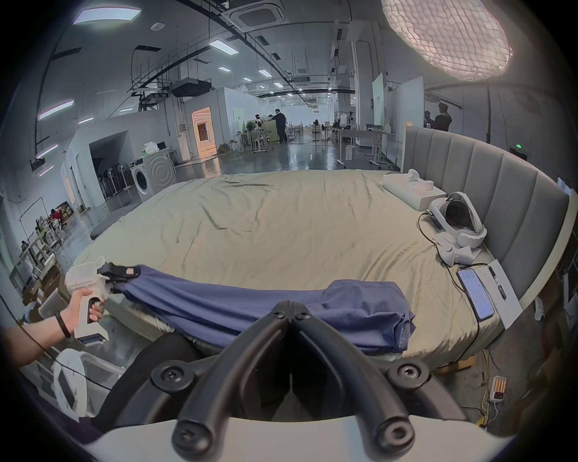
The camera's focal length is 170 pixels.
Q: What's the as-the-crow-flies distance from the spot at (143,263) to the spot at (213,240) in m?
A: ~0.27 metres
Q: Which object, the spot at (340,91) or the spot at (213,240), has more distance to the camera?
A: The spot at (340,91)
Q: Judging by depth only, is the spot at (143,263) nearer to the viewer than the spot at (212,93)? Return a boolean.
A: True
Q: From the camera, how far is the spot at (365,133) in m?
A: ~2.75 metres
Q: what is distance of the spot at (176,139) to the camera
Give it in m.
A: ~5.73 metres
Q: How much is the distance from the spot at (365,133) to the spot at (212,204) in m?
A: ~3.22 metres
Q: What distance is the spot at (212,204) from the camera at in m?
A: ~0.76 metres
